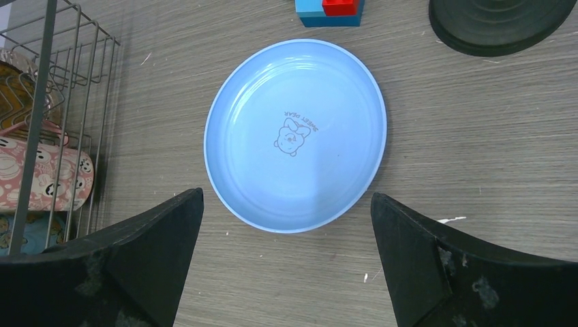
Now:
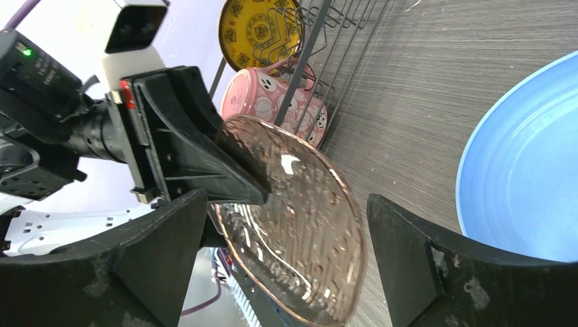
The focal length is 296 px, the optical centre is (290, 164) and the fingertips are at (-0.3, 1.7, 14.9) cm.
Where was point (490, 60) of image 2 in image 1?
[205, 86]
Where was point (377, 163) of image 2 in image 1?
[157, 186]
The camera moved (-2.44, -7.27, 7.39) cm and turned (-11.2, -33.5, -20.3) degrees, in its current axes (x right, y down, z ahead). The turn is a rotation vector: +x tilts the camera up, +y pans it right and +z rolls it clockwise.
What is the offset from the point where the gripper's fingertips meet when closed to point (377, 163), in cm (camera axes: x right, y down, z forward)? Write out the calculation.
Same point in image 1: (157, 186)
Lens distortion: small
With the camera's turn undone = (157, 186) rotated by (11.2, 33.5, 20.3) degrees = (346, 113)
Shift in y = 113 - 163 = -50 px
Pixels from centre = 113 - 164 = -51 px
Depth = (focal length * move down - pixels from centre * move ahead) / shift = (296 * (-7.27) - (-51) * 7.39) / (-50) = (-2151.92 - (-376.89)) / (-50) = -1775.03 / (-50) = 35.5 cm
Right of the camera = (x - centre x) * depth / focal length = (377 - 290) * 35.5 / 296 = 10.4 cm
Down from the camera = (y - centre y) * depth / focal length = (163 - 164) * 35.5 / 296 = -0.1 cm
Offset = (right, down, depth) - fingertips = (10.4, -0.1, 35.5) - (-0.3, 1.7, 14.9) = (10.7, -1.8, 20.6) cm
Between the fingers? no
